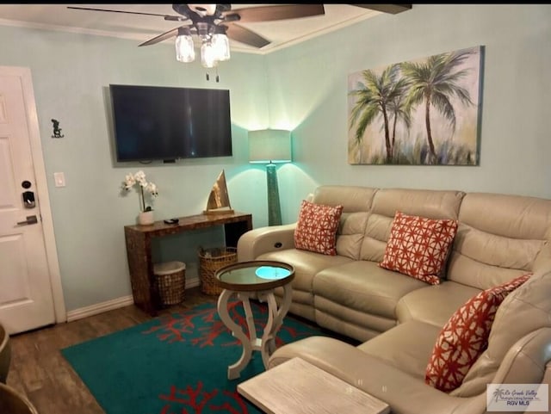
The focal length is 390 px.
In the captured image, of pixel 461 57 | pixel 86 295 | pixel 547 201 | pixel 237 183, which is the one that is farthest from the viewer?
pixel 237 183

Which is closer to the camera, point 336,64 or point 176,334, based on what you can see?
point 176,334

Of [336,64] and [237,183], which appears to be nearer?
[336,64]

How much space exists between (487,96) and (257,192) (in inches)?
98.0

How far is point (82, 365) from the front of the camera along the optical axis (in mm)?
2578

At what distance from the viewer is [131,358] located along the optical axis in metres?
2.62

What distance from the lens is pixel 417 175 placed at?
3.13 metres

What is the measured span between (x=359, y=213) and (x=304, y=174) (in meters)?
1.02

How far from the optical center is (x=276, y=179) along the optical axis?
4.14m

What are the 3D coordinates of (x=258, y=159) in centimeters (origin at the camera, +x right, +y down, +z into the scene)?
(-17, -48, 397)

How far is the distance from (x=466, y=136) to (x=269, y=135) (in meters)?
1.83

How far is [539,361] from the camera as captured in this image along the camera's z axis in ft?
3.22

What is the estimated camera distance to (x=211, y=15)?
2176mm

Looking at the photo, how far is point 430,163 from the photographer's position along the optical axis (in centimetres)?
301

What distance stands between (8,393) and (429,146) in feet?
9.64

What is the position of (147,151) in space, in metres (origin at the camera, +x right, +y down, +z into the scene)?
(-1.15, -0.50, 3.50)

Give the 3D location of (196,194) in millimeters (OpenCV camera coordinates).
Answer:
(-801, -123, 3949)

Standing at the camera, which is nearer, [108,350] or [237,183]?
[108,350]

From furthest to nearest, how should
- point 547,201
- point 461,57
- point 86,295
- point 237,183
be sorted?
point 237,183, point 86,295, point 461,57, point 547,201

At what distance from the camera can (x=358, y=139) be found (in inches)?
138

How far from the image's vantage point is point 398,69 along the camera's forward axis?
309cm

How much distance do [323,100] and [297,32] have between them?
0.67 meters

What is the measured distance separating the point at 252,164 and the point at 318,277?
194 centimetres
